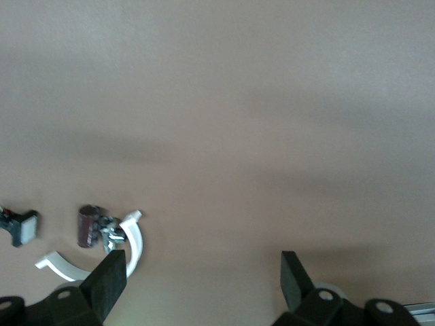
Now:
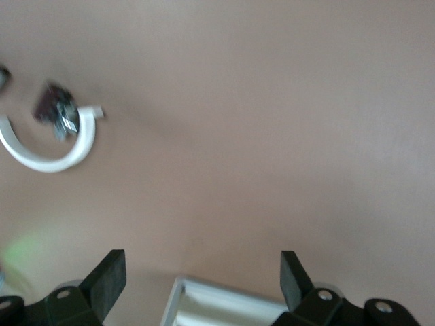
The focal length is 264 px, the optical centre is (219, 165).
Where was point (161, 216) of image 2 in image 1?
[236, 277]
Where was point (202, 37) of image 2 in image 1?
[205, 103]
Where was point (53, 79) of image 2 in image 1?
[81, 203]
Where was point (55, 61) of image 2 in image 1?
[75, 186]
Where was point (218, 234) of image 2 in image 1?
hidden
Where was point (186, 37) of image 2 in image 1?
[190, 110]
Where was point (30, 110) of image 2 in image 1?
[73, 237]
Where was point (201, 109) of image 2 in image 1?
[234, 169]
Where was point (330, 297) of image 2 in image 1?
on the gripper
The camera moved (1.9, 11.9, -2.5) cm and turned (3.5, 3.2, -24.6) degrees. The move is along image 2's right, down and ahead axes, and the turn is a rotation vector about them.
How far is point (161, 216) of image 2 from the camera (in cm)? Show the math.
Match in image 1: (236, 277)
Lens distortion: small
Corrected for the turn = (236, 277) rotated by (-3.5, -3.2, 24.6) degrees = (169, 290)
Shift in y = 290 - 216 = 74 px
Pixels from centre = 290 - 165 = 125 px
Depth = (focal length * move down - pixels from centre * move ahead) / shift = (264 * 11.9 - 125 * (-2.5)) / 74 = (3141.6 - (-312.5)) / 74 = 3454.1 / 74 = 46.7 cm
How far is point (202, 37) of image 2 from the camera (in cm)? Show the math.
Match in image 1: (205, 103)
Lens distortion: small
Corrected for the turn = (205, 103) rotated by (-3.5, -3.2, 24.6) degrees = (214, 116)
Shift in y = 116 - 37 = 79 px
Pixels from centre = 116 - 165 = -49 px
Depth = (focal length * move down - pixels from centre * move ahead) / shift = (264 * 11.9 - (-49) * (-2.5)) / 79 = (3141.6 - 122.5) / 79 = 3019.1 / 79 = 38.2 cm
